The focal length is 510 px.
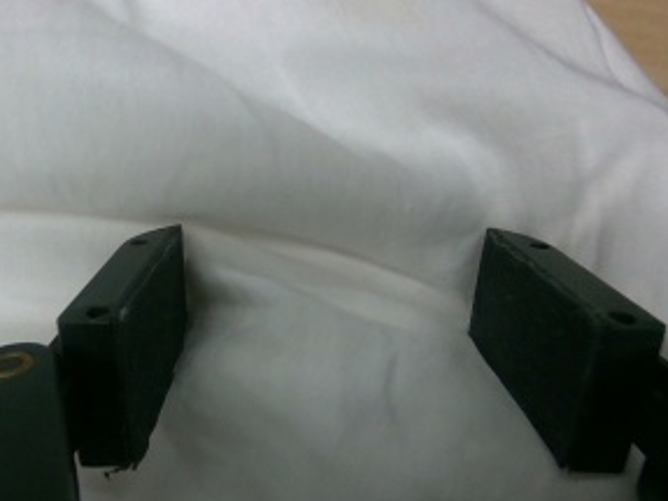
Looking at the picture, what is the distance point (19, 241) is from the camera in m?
0.117

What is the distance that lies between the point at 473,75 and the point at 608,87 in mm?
35

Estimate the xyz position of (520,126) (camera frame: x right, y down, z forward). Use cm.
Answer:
(4.6, -3.1, 13.1)

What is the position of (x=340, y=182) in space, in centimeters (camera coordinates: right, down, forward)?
(0.1, -1.6, 12.3)

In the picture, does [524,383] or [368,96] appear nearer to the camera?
[524,383]

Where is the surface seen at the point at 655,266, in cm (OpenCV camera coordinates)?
(6.5, 0.3, 11.0)

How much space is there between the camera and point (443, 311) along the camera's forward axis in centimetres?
11.7

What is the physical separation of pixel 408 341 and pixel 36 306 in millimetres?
84

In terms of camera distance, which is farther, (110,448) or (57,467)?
(110,448)

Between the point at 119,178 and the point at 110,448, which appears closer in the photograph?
the point at 110,448

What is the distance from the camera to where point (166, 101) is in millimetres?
131

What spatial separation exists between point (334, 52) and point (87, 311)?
108mm

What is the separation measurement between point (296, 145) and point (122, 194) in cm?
4.6

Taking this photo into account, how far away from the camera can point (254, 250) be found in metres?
0.124

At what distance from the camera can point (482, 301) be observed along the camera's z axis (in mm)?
108

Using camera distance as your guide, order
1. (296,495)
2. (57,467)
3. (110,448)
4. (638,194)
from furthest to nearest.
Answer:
1. (638,194)
2. (296,495)
3. (110,448)
4. (57,467)

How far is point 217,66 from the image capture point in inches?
5.76

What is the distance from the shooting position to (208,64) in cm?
14.6

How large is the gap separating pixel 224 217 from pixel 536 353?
76 mm

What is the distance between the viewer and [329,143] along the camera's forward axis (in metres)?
0.129

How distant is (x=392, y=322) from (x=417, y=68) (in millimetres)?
75

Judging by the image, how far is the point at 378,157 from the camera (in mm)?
126

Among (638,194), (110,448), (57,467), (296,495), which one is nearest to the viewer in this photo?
(57,467)
